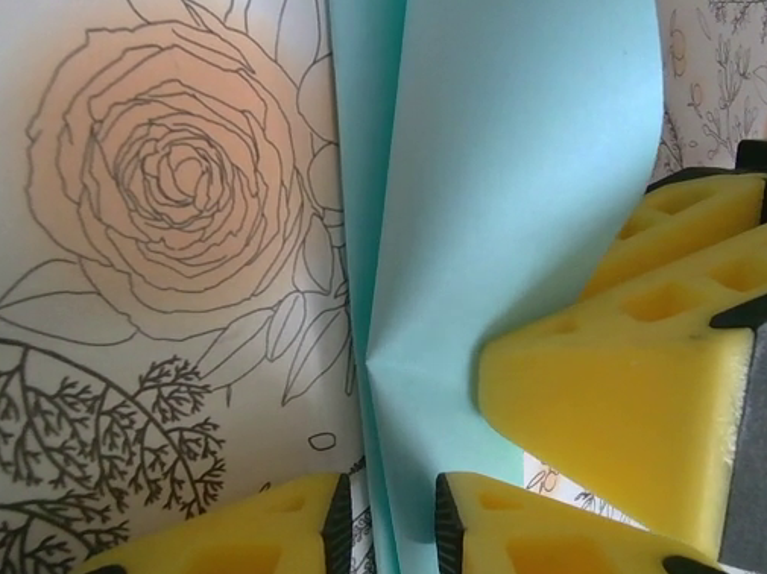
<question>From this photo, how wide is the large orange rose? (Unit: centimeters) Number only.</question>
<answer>3.7</answer>
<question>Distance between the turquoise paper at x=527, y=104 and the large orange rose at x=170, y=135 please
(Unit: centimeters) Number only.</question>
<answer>4.8</answer>
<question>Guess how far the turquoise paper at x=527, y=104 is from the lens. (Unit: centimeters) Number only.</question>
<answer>8.2</answer>
